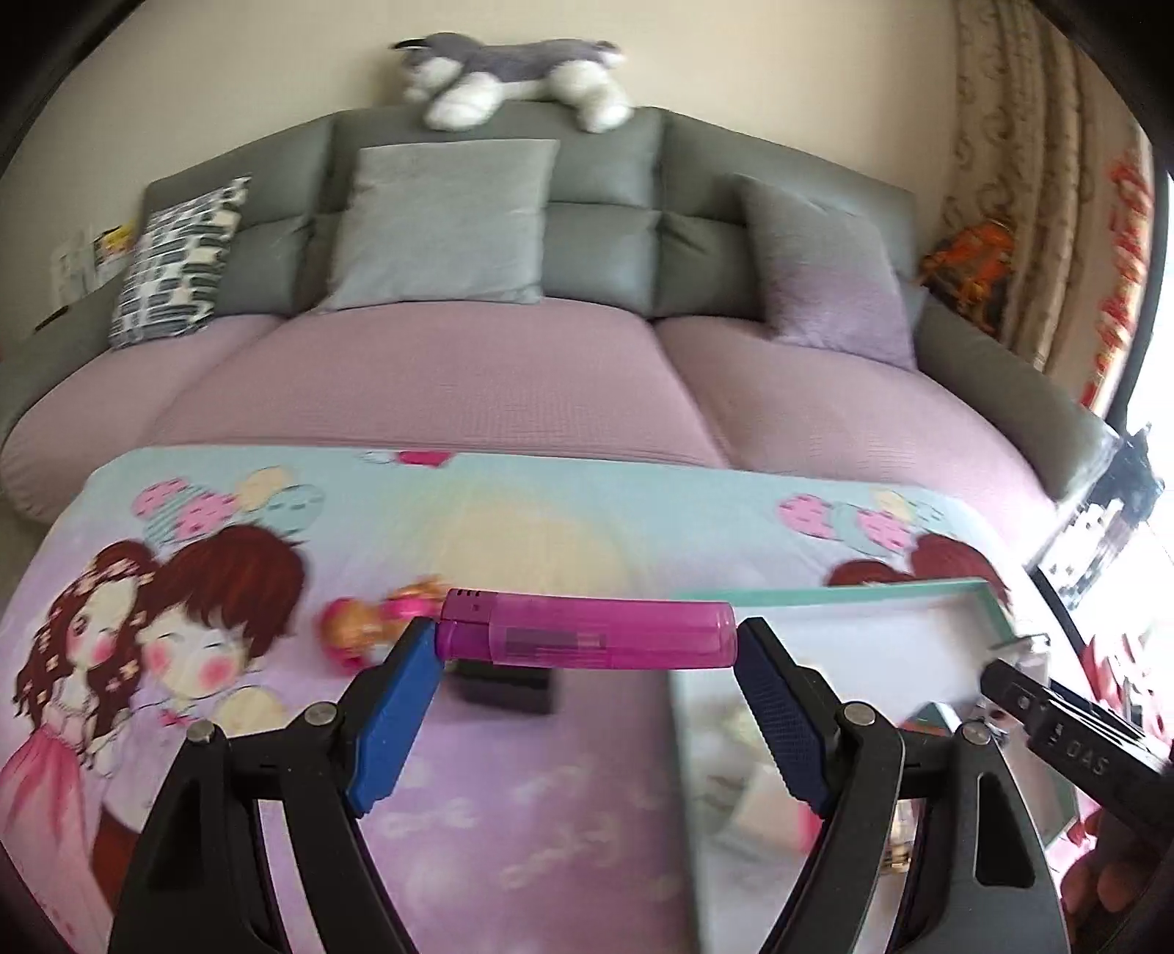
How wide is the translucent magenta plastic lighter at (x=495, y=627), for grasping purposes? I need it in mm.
About 17 millimetres, judging by the image.

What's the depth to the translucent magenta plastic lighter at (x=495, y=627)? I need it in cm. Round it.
The depth is 11 centimetres.

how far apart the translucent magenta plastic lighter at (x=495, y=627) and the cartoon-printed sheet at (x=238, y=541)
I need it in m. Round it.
Close to 0.28 metres.

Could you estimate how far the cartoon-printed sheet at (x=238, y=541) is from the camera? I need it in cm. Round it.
The depth is 26 centimetres.

